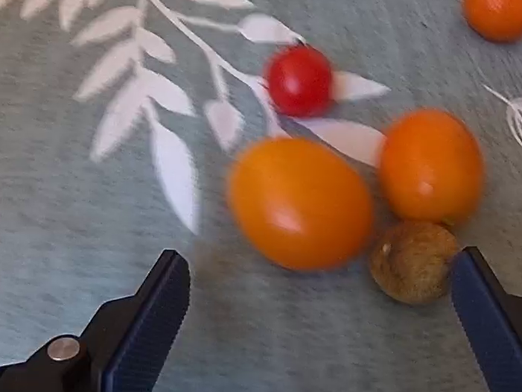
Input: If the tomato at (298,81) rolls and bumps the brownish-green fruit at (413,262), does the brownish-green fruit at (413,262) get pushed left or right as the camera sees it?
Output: right
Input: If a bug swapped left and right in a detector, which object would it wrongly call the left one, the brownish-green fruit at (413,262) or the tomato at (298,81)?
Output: the brownish-green fruit
